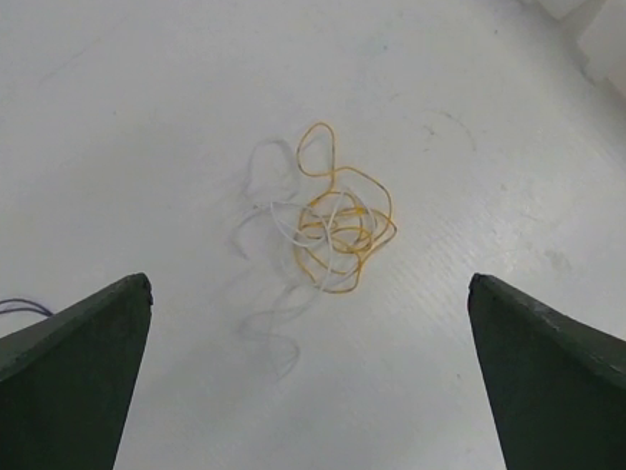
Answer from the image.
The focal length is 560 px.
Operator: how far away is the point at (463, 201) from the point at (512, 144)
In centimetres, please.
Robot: 5.1 cm.
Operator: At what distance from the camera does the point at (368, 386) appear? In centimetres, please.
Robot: 34.9 cm.
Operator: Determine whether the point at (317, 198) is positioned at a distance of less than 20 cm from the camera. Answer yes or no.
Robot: No.
